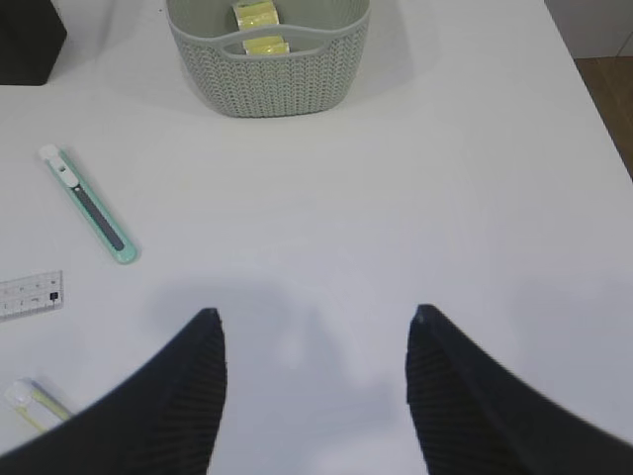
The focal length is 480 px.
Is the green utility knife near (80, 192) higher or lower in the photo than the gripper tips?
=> The green utility knife near (80, 192) is higher in the photo.
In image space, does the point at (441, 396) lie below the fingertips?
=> Yes.
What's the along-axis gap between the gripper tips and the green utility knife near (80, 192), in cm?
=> Approximately 24.7 centimetres.
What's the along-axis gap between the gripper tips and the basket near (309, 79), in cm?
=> Approximately 28.2 centimetres.
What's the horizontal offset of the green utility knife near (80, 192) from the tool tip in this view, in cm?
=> It comes to 17.0 centimetres to the left.
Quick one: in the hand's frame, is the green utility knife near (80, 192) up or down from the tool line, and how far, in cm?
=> Move the gripper 6.0 centimetres down.
